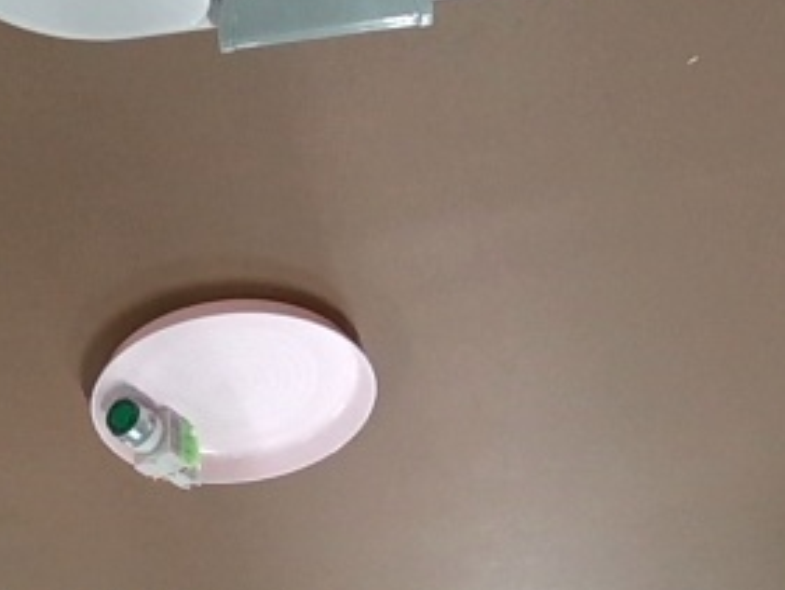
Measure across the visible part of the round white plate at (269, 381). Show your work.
Actual size ≈ 18.2 cm
Opposite edges: (93, 392), (375, 392)
Size in the image = 375 - 93 = 282 px
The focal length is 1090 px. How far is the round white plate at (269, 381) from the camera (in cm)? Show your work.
Depth = focal length × actual size / size in the image = 1090 × 18.2 / 282 = 70.3 cm
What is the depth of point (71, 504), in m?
0.802
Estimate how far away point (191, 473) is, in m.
0.740
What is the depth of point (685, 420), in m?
0.810
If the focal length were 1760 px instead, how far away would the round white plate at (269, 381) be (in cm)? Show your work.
Depth = focal length × actual size / size in the image = 1760 × 18.2 / 282 = 113.6 cm
